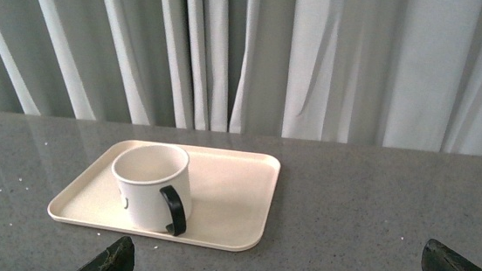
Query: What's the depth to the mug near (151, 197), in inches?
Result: Approximately 16.3 in
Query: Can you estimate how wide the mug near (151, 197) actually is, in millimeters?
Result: Approximately 84 mm
